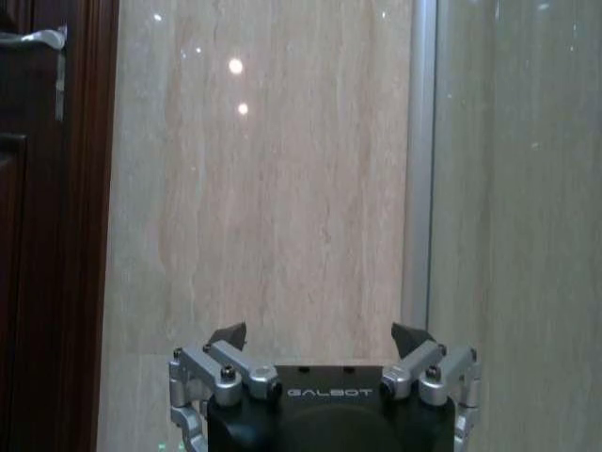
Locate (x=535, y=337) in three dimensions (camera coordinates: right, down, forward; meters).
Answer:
(0.452, 0.157, 0.588)

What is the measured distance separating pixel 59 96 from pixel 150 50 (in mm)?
200

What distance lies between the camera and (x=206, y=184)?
495 mm

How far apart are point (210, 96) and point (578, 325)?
2.560 ft

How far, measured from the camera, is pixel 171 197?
0.486 m

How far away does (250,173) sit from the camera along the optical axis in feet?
1.659

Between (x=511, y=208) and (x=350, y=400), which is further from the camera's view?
(x=511, y=208)

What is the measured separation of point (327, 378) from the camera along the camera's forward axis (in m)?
0.136

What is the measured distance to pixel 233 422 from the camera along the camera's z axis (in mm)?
115

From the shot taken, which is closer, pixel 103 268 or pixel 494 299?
pixel 103 268

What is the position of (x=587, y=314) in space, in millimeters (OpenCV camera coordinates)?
(575, 127, 613)

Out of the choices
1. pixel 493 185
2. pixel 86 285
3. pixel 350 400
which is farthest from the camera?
pixel 493 185

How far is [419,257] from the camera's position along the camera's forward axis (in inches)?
19.95

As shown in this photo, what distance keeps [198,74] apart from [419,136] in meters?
0.374

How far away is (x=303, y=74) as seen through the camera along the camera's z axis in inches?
20.51

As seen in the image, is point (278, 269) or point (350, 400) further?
point (278, 269)

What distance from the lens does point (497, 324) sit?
572 mm

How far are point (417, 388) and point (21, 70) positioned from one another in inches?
28.84

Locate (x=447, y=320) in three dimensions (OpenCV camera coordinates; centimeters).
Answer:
(25.8, 12.2, 54.6)

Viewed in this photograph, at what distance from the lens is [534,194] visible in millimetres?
592

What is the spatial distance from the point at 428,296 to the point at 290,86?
353 millimetres

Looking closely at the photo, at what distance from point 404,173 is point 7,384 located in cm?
75.8

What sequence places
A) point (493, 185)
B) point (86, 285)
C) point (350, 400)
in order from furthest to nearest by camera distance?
1. point (493, 185)
2. point (86, 285)
3. point (350, 400)
